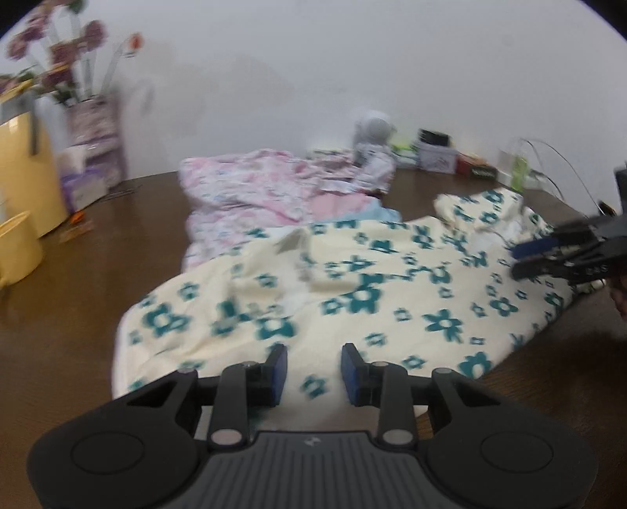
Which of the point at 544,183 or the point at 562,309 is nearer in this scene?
the point at 562,309

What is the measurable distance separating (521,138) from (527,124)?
5.3 centimetres

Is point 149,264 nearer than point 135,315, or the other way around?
point 135,315

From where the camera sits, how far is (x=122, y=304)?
22.8 cm

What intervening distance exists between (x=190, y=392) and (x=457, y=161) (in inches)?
29.42

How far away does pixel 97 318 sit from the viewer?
0.212m

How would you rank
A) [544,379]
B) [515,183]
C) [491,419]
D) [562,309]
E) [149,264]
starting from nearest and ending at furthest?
[491,419] → [544,379] → [562,309] → [149,264] → [515,183]

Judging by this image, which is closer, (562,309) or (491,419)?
(491,419)

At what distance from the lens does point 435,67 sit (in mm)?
527

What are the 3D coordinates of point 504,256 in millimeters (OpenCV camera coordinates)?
(205, -29, 264)

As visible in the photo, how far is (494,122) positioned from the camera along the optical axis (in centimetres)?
60.5

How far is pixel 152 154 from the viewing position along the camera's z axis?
0.615 metres

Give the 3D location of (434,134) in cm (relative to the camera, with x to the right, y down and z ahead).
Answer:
(28.8, -35.5, 58.8)

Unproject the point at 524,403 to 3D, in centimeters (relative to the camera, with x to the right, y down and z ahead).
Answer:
(14.5, 8.2, 14.8)

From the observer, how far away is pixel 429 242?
1.007ft

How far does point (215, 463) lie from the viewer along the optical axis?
1.86 inches

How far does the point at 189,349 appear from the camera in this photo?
15.3 cm

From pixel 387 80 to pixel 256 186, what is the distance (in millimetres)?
499

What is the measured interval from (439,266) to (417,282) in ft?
0.192

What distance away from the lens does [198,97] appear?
0.550m

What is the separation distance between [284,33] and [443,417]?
2.412ft

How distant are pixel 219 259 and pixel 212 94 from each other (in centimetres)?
55.8

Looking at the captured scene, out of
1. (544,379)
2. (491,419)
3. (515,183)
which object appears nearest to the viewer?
(491,419)
